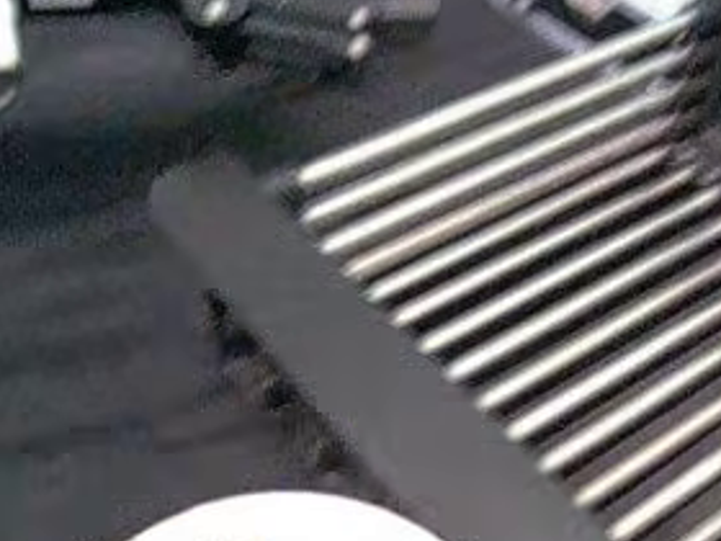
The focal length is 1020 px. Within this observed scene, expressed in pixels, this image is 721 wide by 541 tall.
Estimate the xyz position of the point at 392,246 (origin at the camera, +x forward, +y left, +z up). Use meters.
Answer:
(0.368, -0.012, 0.008)

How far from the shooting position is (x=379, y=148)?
1.099 ft

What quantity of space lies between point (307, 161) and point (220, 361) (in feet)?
0.405

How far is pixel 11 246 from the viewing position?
42.5 centimetres

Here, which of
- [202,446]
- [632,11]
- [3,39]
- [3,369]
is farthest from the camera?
[632,11]

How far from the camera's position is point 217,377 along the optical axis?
36.7 centimetres

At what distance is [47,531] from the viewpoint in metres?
0.321

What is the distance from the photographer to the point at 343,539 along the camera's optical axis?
0.185 meters

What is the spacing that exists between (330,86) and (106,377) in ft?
0.659

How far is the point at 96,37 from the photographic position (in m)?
0.546

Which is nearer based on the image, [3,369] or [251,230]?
[251,230]

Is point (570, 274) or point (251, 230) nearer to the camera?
point (251, 230)

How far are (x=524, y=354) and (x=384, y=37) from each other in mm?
118

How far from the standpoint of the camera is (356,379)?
0.804ft

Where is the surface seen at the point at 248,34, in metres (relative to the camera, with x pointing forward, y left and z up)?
(0.323, 0.033, 0.071)

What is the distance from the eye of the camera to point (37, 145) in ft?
1.565

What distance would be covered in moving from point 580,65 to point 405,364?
16.8 centimetres

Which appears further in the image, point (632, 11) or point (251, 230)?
point (632, 11)

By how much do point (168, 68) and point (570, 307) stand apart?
0.843 feet

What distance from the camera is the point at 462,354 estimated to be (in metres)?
0.362

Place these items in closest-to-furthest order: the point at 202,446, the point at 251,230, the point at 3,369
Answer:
the point at 251,230 → the point at 202,446 → the point at 3,369

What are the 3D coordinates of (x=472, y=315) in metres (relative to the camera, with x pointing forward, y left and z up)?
(0.364, -0.040, -0.016)

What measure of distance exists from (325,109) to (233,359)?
6.54 inches
